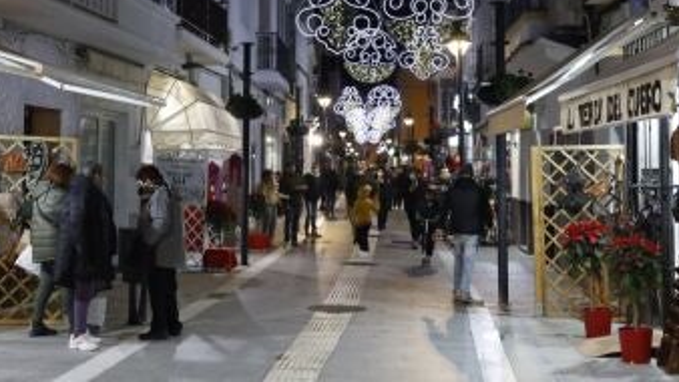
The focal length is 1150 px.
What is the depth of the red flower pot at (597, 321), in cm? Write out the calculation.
Edges: (597, 305), (597, 337)
Physical span ≈ 33.4 cm
Apparent span = 337 - 305 = 32 px
Depth = focal length × physical span / apparent span = 1150 × 33.4 / 32 = 1200.3 cm
